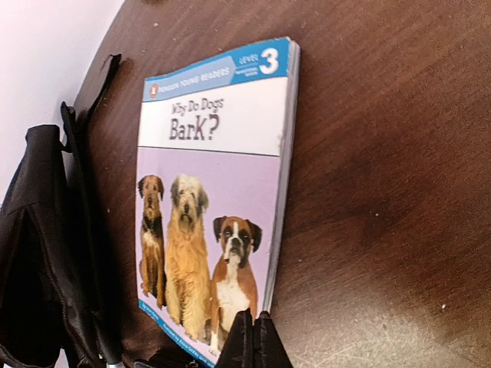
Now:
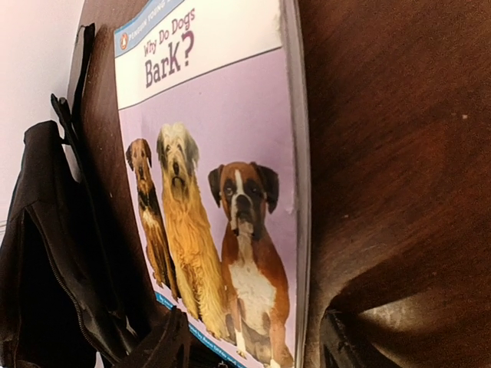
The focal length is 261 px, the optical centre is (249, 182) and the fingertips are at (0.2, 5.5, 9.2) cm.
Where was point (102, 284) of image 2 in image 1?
[90, 285]
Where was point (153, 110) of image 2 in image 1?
[172, 158]
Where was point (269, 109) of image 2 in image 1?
[264, 190]
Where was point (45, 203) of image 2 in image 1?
[45, 206]
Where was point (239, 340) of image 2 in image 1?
[213, 340]
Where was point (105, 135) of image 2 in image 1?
[114, 158]
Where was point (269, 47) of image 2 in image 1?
[271, 153]
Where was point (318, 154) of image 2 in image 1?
[289, 220]
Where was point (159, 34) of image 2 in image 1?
[189, 103]
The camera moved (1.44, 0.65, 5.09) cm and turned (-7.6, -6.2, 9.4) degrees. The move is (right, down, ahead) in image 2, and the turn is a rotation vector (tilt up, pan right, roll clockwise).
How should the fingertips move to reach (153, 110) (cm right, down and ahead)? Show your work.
Same point in image 1: (172, 158)
Lens distortion: too large to triangulate
Estimated depth ≈ 13.9 cm
Right of the camera ≈ -5.5 cm
Down from the camera ≈ -4.2 cm
Offset = (right, down, depth) − fingertips = (-5.5, -4.2, 13.9) − (0.2, 5.5, 9.2) = (-5.7, -9.7, 4.7) cm
Between the fingers? no
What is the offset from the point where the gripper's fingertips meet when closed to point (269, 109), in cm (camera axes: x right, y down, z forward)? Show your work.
Same point in image 1: (264, 190)
Lens distortion: small
With the camera's turn undone = (264, 190) rotated by (7.6, 6.2, -9.4) degrees = (291, 150)
Disparity in y = 150 − 109 = 41 px
Pixels from centre = 150 − 182 = -32 px
Depth = (focal length × move down − pixels from centre × move ahead) ÷ disparity = (261 × 0.65 − (-32) × 5.09) ÷ 41 = (169.65 − (-162.88)) ÷ 41 = 332.53 ÷ 41 = 8.1 cm
Right of the camera = (x − centre x) × depth ÷ focal length = (269 − 249) × 8.1 ÷ 261 = 0.6 cm
Down from the camera = (y − centre y) × depth ÷ focal length = (109 − 182) × 8.1 ÷ 261 = -2.3 cm
Offset = (right, down, depth) − fingertips = (0.6, -2.3, 8.1) − (0.2, 5.5, 9.2) = (0.4, -7.8, -1.1) cm
Between the fingers? no
